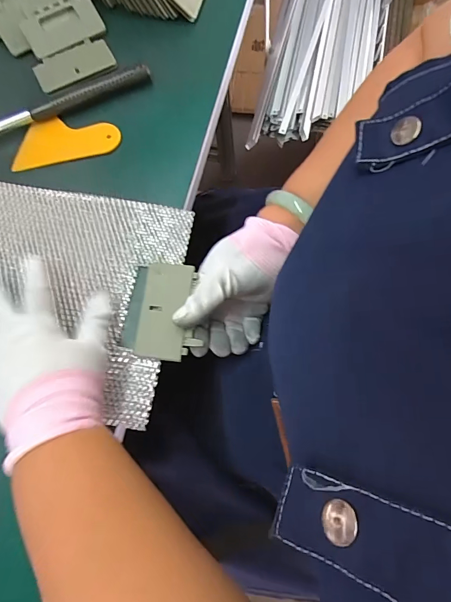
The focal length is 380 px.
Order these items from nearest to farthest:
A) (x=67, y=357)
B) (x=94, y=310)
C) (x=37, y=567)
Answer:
1. (x=37, y=567)
2. (x=67, y=357)
3. (x=94, y=310)

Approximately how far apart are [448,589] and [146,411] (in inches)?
9.56

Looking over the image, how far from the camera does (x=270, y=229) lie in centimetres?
31.4

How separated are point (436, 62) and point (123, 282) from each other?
280mm

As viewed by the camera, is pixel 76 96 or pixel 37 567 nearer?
pixel 37 567

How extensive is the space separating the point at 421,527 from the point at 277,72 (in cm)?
62.6

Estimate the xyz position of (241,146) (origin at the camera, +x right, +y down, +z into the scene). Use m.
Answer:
(0.054, -0.516, 1.238)

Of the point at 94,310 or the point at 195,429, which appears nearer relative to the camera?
the point at 94,310

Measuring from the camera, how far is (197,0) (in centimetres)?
43.0

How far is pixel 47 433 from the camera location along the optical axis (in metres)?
0.241

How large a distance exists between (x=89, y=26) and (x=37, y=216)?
0.248m

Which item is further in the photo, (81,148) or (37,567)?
(81,148)

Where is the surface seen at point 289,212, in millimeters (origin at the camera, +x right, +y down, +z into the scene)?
(54, -76, 314)

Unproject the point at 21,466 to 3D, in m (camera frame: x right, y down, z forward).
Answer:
(-0.126, 0.102, 0.243)

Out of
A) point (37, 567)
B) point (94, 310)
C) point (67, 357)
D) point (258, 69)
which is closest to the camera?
point (37, 567)

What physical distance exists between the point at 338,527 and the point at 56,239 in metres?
0.330

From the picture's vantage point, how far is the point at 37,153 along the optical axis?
38.5 cm

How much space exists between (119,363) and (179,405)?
0.094 m

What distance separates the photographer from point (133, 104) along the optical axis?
421 millimetres

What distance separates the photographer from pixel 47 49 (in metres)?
0.427

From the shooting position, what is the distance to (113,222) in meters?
0.363

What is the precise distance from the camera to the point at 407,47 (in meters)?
0.297

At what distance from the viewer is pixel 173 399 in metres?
0.392
